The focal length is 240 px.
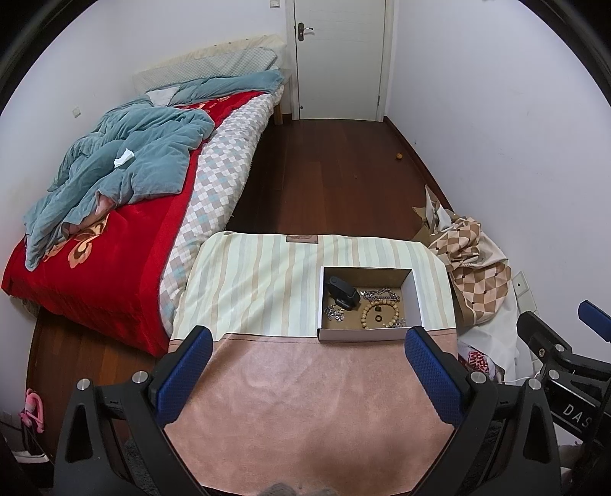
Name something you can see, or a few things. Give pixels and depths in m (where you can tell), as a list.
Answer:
- black case (342, 291): 0.416 m
- bead bracelet (380, 313)
- silver chain (382, 295)
- pink cloth (306, 400): 0.346 m
- shallow cardboard box (413, 303): 0.393 m
- striped cloth (248, 282): 0.479 m

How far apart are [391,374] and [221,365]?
306mm

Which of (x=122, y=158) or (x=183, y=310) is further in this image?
(x=122, y=158)

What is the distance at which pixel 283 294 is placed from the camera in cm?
45.5

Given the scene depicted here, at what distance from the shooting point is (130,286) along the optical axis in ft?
1.368

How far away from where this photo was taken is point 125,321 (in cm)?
46.1

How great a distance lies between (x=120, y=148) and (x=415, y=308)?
3.742 feet

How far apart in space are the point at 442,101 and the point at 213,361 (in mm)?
1631

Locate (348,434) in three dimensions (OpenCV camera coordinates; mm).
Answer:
(69, 293, 307)

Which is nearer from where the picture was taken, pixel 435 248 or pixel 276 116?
pixel 435 248

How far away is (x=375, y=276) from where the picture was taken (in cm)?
43.6

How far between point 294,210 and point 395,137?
1355 mm

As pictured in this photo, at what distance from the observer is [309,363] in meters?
0.386

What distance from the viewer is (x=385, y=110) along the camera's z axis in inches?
76.10

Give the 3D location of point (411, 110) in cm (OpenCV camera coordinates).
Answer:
(81.7, -117.6, 144.0)

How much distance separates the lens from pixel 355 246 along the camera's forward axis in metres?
0.531

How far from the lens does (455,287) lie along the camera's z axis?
0.674 metres

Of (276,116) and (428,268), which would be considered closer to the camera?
(428,268)
